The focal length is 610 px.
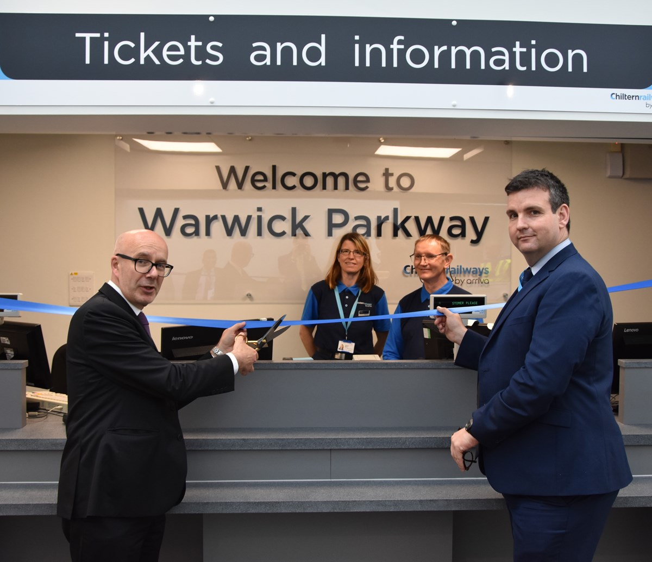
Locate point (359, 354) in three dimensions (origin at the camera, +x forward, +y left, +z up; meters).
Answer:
(4.39, -0.24, -0.53)

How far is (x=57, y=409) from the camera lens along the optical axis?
2998 mm

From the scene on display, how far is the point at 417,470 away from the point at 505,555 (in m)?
0.76

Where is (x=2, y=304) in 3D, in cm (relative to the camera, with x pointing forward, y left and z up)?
(266, 141, -10)

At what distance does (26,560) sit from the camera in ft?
9.25

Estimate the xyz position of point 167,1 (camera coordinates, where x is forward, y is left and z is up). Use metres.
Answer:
(2.59, 0.68, 1.19)

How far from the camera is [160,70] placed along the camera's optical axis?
260cm

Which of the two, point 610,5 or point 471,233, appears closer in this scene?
point 610,5

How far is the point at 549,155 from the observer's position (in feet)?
17.8

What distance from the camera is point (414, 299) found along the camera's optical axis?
12.6 feet

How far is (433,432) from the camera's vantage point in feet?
8.59

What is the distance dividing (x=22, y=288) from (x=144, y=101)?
129 inches

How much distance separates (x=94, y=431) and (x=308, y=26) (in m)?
1.84

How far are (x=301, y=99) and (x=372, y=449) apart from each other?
1527 mm

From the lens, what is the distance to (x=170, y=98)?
8.56ft

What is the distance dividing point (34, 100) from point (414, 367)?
1992 mm

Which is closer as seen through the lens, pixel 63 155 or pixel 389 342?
pixel 389 342

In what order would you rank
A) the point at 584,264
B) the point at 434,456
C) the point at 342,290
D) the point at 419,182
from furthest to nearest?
the point at 419,182 > the point at 342,290 > the point at 434,456 > the point at 584,264

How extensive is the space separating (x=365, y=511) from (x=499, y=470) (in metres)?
0.69

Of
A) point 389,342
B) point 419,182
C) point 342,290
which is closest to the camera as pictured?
point 389,342

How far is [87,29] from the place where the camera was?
2.58 m

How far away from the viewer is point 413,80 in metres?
2.64

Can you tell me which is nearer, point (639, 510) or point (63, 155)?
point (639, 510)
